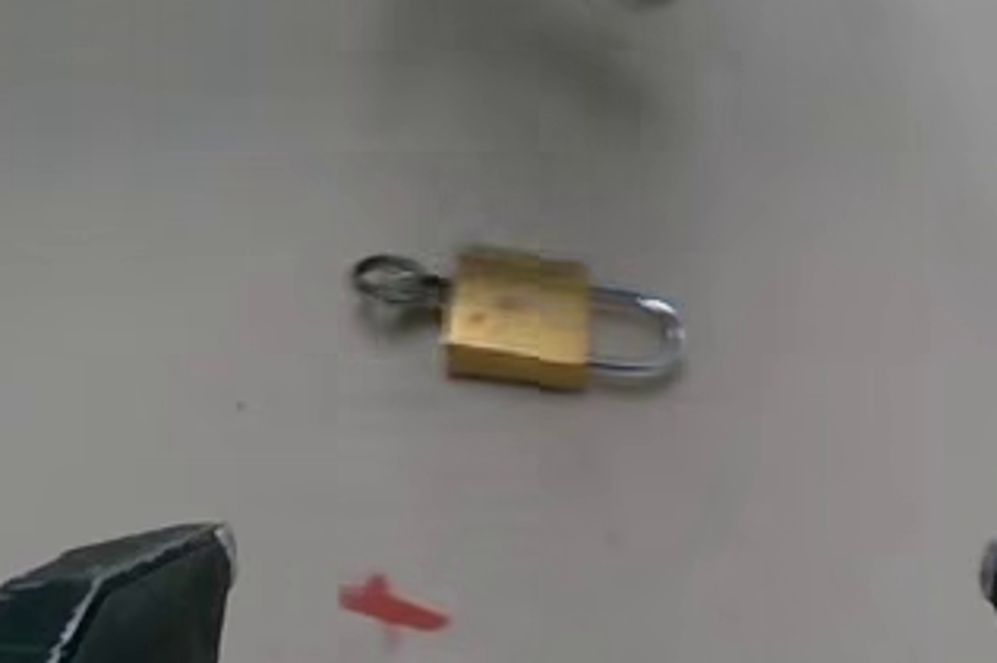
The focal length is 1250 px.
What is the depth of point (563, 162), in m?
0.232
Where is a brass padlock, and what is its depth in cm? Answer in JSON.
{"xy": [515, 314], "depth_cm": 20.7}
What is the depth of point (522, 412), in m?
0.203
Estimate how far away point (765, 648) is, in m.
0.185
